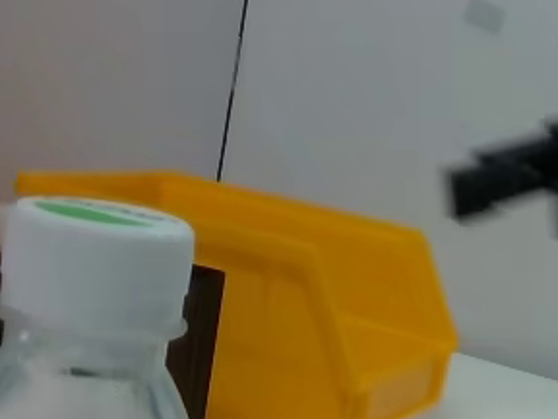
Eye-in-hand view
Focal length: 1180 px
What's the range from the camera to pixel x=18, y=241? Give it in inches.

7.6 inches.

Pixel x=62, y=154 is how far from the camera? Give it in inches.

31.1 inches.

Who's closer to the camera, pixel x=384, y=175 or pixel x=37, y=361?

Pixel x=37, y=361.

Which one is closer up, pixel x=487, y=305 or pixel x=512, y=416?

Pixel x=512, y=416.

